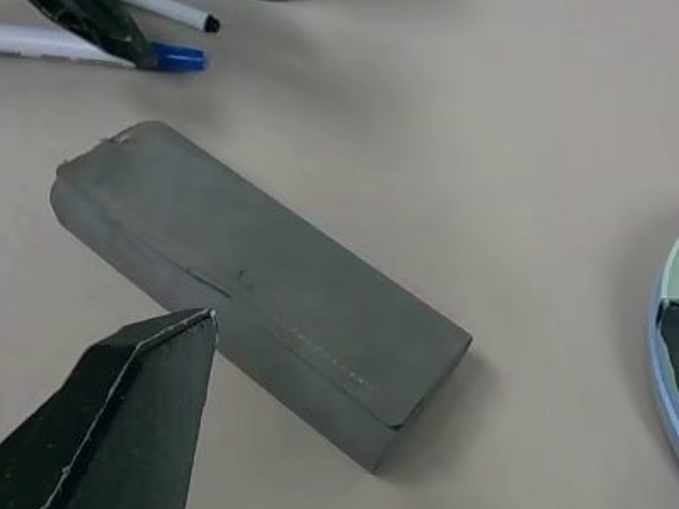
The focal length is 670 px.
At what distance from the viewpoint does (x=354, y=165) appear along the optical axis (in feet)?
0.97

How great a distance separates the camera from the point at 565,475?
0.731ft

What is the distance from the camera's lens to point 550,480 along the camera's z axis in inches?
8.69

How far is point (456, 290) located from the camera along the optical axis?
263 millimetres

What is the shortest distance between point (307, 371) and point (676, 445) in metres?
0.13

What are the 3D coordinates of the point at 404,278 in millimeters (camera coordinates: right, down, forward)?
(26, 9, 263)

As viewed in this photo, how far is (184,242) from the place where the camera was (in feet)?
0.75

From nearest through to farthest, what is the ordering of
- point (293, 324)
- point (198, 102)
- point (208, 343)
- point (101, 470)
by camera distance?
point (101, 470) → point (208, 343) → point (293, 324) → point (198, 102)

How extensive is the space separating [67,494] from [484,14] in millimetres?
381

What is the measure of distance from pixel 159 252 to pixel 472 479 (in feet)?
0.42

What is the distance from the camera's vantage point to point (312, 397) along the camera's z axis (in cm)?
21.4

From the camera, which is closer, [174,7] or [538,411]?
[538,411]

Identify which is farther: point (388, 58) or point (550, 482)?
point (388, 58)

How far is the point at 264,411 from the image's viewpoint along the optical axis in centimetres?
22.2

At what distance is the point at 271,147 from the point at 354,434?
0.14 m

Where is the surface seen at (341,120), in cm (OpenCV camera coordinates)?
(0.1, -6.2, 31.1)

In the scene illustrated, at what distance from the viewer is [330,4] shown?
36.5cm

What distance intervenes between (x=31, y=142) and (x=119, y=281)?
0.258ft

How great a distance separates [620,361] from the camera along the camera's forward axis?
9.97 inches

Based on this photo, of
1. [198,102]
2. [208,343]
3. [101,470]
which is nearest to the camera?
[101,470]

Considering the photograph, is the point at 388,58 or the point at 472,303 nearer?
the point at 472,303

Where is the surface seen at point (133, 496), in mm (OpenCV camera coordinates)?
(-22, 26, 73)

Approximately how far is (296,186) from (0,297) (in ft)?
0.39
